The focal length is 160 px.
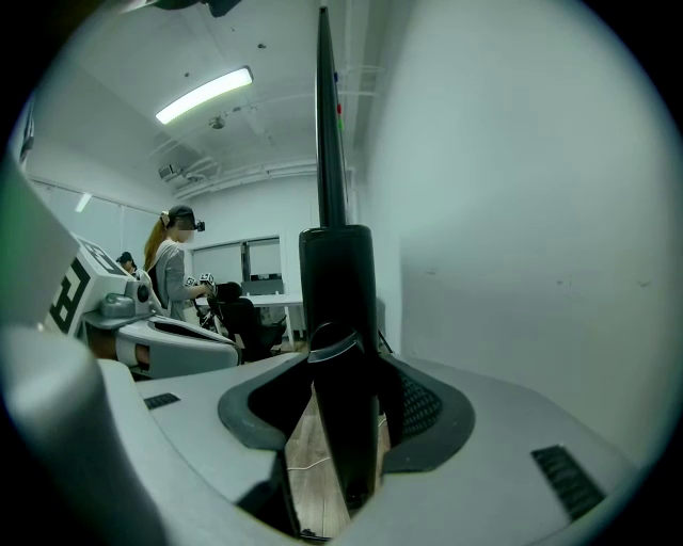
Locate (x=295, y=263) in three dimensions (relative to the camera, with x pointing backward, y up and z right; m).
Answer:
(-2.860, 0.139, -0.871)

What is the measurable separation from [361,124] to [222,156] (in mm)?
2702

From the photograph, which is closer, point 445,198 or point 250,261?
point 445,198

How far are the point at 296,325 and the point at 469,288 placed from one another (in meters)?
2.648

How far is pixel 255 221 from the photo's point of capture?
282.6 cm

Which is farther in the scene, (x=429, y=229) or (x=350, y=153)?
(x=350, y=153)

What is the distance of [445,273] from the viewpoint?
30.92 inches

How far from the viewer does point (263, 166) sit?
240.5 cm

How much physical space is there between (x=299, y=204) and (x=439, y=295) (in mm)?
2741

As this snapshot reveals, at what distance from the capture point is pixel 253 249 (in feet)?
9.534

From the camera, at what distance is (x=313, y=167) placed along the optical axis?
8.130 ft

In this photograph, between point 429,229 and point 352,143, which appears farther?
point 352,143

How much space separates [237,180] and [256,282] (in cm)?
201.9

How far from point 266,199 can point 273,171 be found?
1.857 ft

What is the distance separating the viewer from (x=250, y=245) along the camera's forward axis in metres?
2.901

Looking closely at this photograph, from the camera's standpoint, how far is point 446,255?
0.766m

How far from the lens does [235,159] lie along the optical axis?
8.220 feet

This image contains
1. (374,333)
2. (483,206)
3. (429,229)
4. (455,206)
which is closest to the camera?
(374,333)

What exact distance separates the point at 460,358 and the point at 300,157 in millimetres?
3261

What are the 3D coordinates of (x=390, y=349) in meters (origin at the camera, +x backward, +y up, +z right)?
(-1.816, -0.948, 0.572)

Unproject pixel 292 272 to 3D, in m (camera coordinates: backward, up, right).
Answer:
(-2.868, -0.016, -0.913)

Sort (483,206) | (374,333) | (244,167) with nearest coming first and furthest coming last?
(374,333) < (483,206) < (244,167)

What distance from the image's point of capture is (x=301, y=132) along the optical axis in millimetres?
2298
